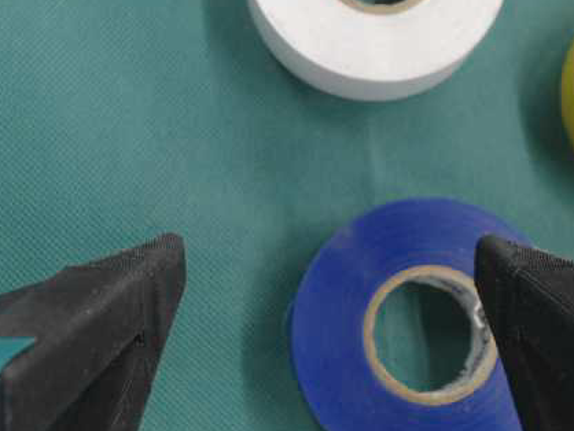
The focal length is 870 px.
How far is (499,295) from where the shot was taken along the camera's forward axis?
0.15 m

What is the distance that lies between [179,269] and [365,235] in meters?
0.08

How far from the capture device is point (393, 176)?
25.8cm

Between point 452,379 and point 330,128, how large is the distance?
0.08 m

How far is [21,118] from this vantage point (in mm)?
252

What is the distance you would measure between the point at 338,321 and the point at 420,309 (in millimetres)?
32

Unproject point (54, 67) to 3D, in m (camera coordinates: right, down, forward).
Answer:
(-0.068, -0.043, 0.255)

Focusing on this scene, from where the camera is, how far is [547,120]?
265mm

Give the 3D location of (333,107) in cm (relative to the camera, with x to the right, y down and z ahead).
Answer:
(1.4, -3.2, 26.0)

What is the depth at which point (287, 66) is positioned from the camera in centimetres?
25.5

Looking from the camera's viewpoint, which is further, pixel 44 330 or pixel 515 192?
pixel 515 192

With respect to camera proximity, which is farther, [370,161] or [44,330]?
[370,161]

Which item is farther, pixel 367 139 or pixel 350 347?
pixel 367 139

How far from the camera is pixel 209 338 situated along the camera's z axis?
0.24 metres

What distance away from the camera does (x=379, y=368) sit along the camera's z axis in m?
0.23

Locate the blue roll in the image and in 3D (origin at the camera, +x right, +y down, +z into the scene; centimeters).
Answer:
(415, 339), at (3.7, 3.5, 24.8)

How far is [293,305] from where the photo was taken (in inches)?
9.21

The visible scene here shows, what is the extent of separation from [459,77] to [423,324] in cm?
7.6
